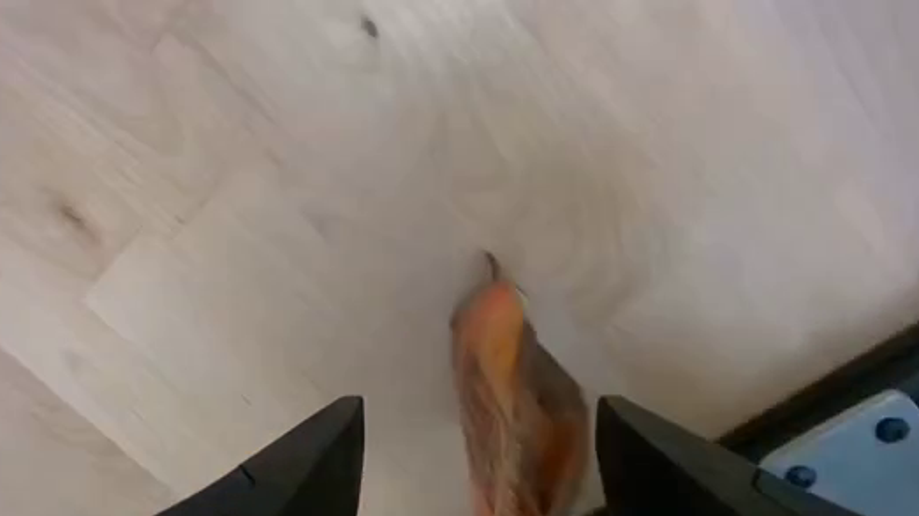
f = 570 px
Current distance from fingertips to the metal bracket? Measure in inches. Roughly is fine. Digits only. 6
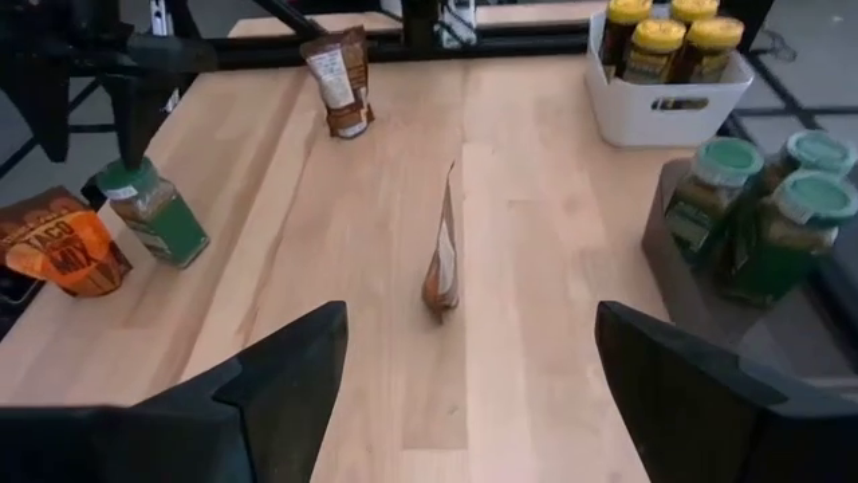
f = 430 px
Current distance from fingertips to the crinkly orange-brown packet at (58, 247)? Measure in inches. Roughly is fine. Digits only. 16
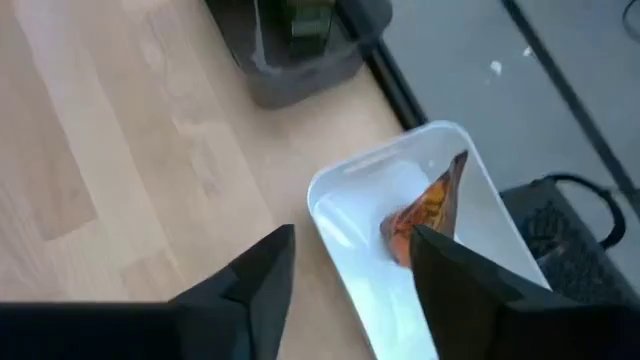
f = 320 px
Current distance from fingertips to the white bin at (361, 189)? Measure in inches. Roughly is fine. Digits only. 8
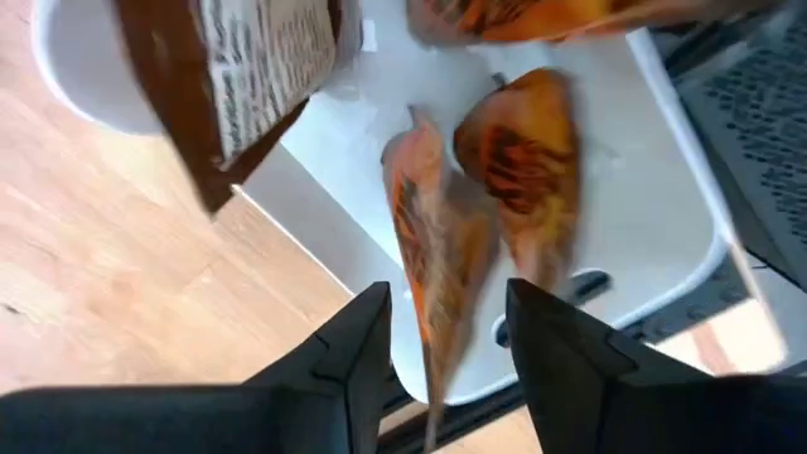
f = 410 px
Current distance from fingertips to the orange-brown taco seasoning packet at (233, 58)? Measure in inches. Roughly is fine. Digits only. 3
